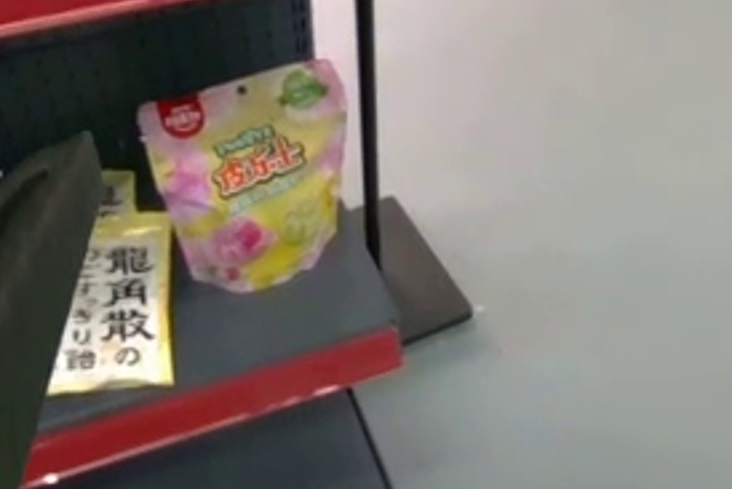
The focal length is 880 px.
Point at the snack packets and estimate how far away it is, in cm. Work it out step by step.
Position in the image: (236, 175)
Endpoints: (165, 207), (343, 158)
Size in the image = √((343 − 165)² + (207 − 158)²) = 185 px
True size ≈ 16.1 cm
Depth = focal length × true size / size in the image = 880 × 16.1 / 185 = 76.6 cm
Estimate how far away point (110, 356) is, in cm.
74.9
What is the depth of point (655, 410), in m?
1.311
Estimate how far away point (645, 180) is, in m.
1.655
